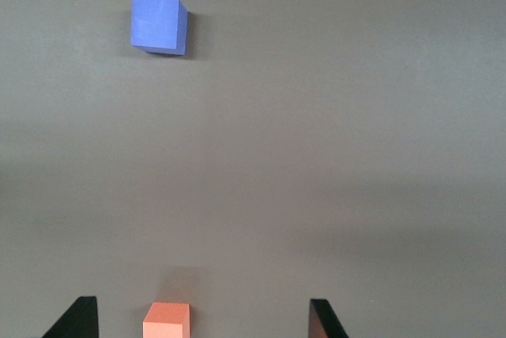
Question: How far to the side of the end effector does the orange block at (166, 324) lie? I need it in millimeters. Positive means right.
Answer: -81

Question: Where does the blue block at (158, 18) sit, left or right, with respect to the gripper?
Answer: left

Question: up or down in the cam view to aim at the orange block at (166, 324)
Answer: down

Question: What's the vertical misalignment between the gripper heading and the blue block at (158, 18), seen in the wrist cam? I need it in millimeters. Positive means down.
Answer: -219

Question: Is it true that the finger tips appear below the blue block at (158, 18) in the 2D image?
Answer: yes

